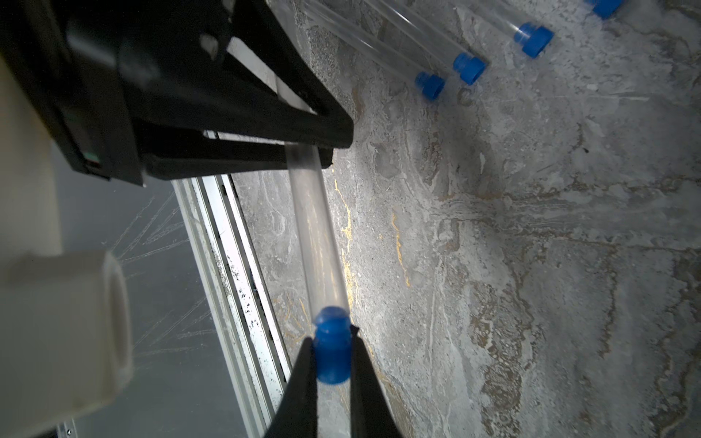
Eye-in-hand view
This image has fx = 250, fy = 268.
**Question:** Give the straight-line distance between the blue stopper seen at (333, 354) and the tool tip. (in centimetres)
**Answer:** That's about 1.4cm.

